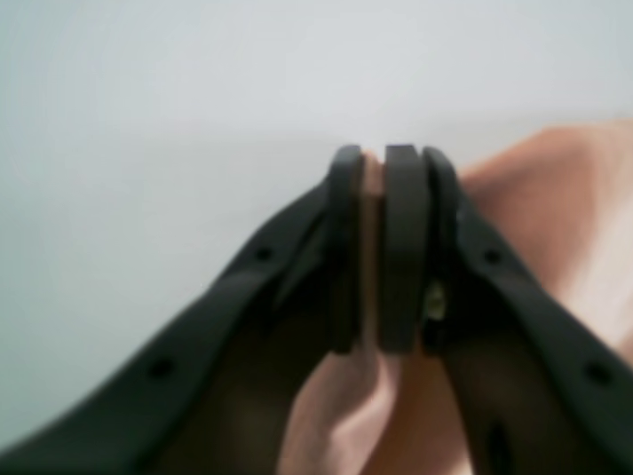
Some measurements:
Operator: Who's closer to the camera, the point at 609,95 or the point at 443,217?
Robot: the point at 443,217
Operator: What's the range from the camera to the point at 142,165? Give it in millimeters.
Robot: 147 millimetres
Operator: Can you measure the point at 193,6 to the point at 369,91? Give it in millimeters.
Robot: 57 millimetres
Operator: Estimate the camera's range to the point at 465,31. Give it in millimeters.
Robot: 136 millimetres
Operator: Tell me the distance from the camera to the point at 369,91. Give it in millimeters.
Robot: 141 millimetres
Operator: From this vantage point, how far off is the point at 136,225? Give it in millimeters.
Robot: 147 millimetres
